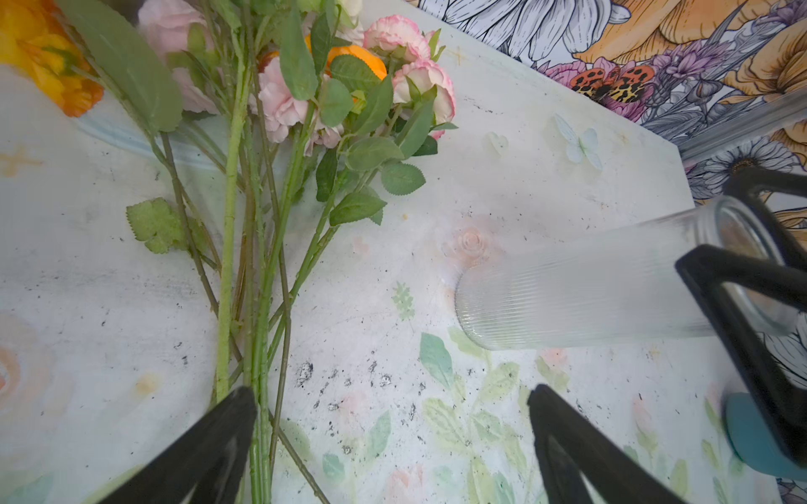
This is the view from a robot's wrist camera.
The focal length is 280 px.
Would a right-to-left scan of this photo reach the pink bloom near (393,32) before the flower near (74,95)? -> Yes
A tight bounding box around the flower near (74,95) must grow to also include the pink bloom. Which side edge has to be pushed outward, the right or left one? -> Right
